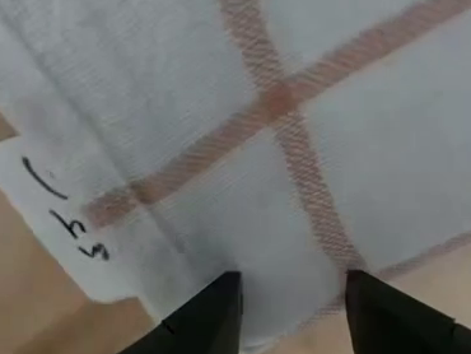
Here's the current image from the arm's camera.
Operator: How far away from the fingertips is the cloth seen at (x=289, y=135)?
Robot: 1.6 inches
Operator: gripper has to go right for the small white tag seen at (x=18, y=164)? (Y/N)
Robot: N
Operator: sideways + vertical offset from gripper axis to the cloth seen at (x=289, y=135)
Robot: left by 0.1 inches / up by 1.6 inches
